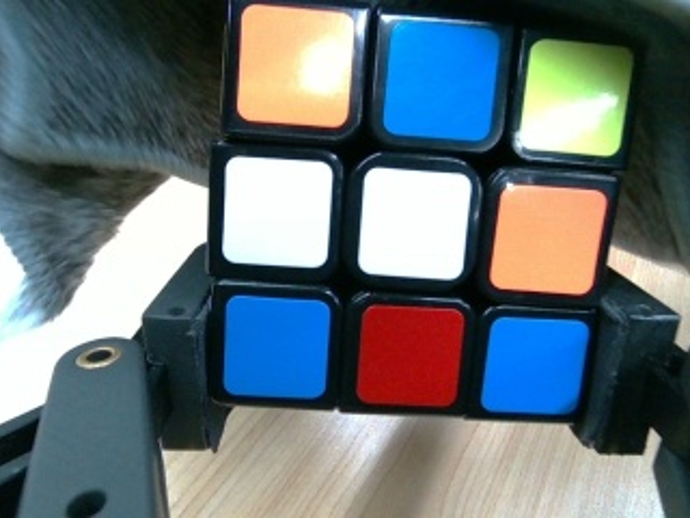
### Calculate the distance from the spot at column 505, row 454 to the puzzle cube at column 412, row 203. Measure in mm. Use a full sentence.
Measured in 3D, the distance from the spot at column 505, row 454 to the puzzle cube at column 412, row 203 is 139 millimeters.

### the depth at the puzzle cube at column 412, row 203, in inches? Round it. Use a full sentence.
The puzzle cube at column 412, row 203 is at a depth of 3 inches.

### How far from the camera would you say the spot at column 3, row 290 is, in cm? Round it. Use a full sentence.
The distance from the camera to the spot at column 3, row 290 is 22 centimeters.

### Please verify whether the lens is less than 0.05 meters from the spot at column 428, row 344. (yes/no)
no

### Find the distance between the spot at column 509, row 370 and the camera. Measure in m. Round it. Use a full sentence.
The camera sees the spot at column 509, row 370 at a depth of 0.08 meters.

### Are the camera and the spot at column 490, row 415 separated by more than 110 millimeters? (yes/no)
no

